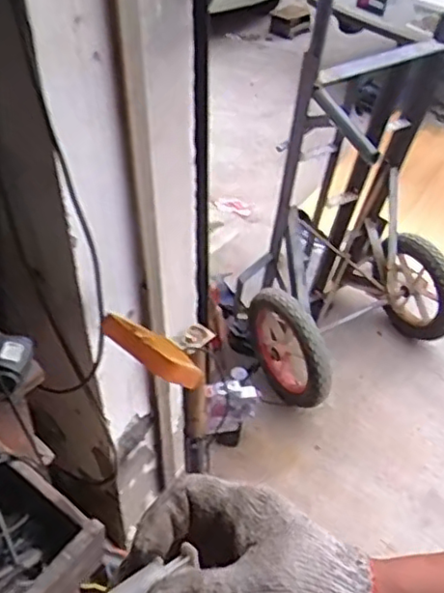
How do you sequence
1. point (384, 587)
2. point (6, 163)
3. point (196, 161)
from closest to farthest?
1. point (384, 587)
2. point (6, 163)
3. point (196, 161)

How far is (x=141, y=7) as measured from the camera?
31.86 inches

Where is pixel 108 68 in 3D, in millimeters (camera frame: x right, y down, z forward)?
(-146, -295, 819)

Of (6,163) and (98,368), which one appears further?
(98,368)

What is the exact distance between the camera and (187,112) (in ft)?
3.26

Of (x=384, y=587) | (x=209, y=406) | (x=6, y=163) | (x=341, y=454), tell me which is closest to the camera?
(x=384, y=587)

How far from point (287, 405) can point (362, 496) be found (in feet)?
1.09

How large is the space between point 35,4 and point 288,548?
642 millimetres

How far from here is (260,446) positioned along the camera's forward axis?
1715 mm

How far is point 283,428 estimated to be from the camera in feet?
5.78

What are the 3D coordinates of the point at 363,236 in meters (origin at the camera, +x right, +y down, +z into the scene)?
(0.465, -0.198, 2.036)

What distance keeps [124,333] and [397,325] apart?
1.65 meters

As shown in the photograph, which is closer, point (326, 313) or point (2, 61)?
point (2, 61)

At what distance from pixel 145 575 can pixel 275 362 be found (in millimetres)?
1499

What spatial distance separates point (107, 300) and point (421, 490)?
1070mm

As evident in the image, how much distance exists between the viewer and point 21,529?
840mm

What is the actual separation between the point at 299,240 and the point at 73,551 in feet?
3.83

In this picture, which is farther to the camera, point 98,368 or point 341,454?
point 341,454

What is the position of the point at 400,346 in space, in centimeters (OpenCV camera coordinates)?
(58.7, 16.4, 204.6)

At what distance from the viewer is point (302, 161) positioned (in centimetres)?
164.2

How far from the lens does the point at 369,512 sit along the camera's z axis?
161.3 cm

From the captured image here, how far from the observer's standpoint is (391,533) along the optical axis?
61.95 inches

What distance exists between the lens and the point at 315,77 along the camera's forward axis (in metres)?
1.42
